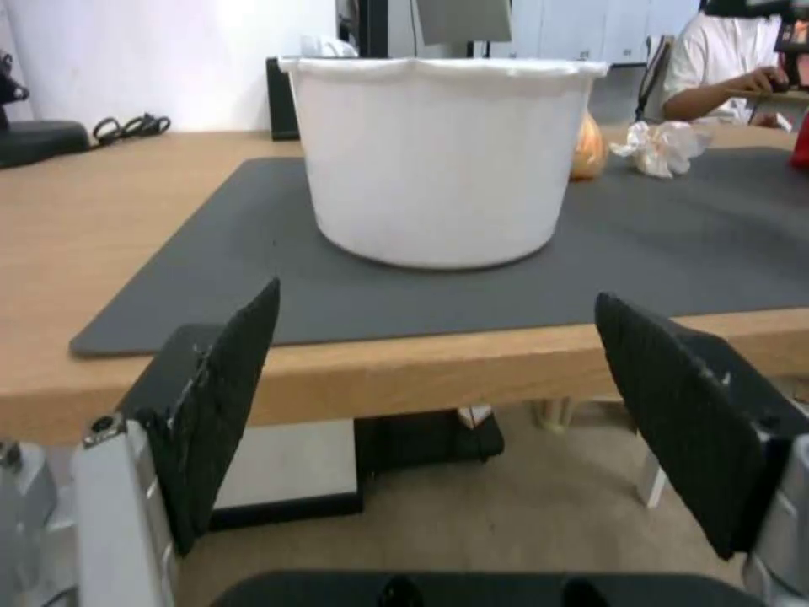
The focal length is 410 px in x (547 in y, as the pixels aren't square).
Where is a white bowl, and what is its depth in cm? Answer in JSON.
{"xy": [439, 158], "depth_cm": 23.6}
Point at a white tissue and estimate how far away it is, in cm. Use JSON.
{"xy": [661, 150], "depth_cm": 46.5}
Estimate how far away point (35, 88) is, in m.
0.709
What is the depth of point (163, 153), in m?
0.601
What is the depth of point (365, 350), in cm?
21.8
